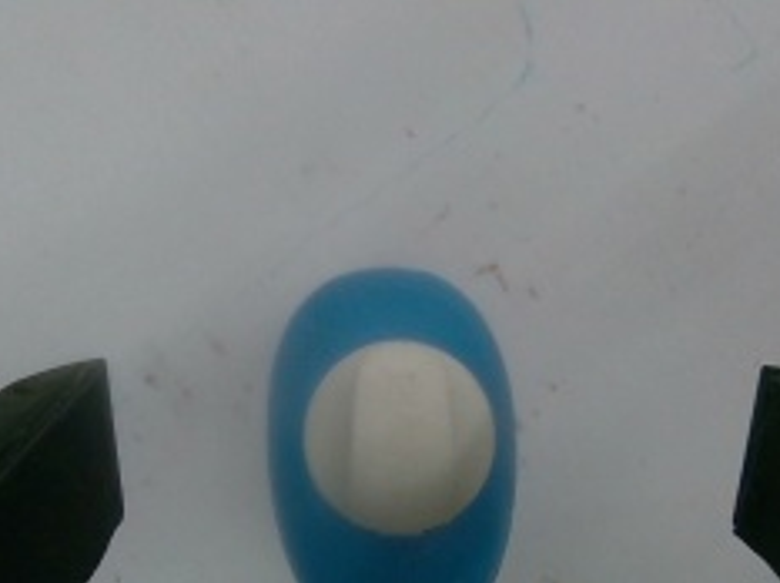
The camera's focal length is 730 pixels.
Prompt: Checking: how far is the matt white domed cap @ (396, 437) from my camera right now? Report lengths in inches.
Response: Approx. 4.6 in.

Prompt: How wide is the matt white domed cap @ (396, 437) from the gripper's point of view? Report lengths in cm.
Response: Approx. 3.1 cm.

